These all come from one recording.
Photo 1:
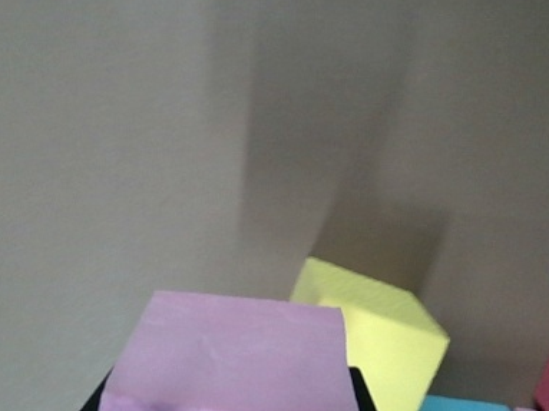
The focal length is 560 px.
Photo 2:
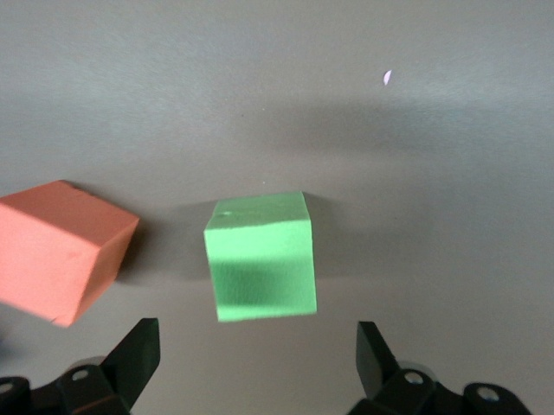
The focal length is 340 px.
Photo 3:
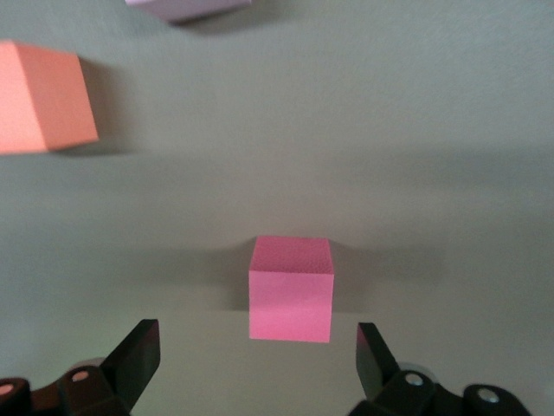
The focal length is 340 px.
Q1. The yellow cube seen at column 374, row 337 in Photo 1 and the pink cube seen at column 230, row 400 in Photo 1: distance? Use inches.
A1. 4.7 inches.

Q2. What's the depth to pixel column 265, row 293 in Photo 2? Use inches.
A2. 7.9 inches.

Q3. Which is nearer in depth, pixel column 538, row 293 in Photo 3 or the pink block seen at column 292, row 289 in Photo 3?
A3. The pink block seen at column 292, row 289 in Photo 3.

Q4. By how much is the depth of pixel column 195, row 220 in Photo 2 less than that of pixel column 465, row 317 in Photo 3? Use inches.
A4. 2.2 inches.

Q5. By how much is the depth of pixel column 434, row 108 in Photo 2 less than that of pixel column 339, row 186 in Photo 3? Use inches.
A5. 1.5 inches.

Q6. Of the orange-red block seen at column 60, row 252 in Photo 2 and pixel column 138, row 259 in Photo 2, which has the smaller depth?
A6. The orange-red block seen at column 60, row 252 in Photo 2.

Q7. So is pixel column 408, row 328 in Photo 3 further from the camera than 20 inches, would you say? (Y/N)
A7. N.

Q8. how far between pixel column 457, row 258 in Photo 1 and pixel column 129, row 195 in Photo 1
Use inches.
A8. 6.8 inches.

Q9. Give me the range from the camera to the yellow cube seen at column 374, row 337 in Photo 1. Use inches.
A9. 9.1 inches.

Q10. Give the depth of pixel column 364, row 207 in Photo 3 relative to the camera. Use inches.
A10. 10.7 inches.

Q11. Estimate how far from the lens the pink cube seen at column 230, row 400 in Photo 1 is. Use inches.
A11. 4.9 inches.

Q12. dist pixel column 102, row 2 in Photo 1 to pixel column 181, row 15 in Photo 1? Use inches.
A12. 1.5 inches.

